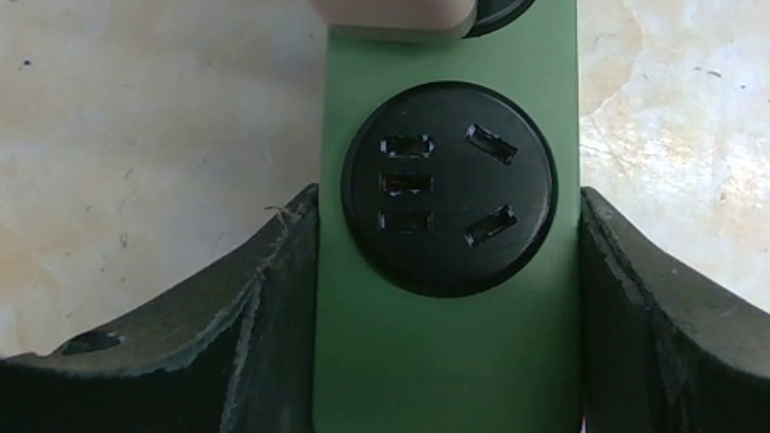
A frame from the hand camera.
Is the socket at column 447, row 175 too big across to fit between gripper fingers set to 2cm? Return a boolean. true
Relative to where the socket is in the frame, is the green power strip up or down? down
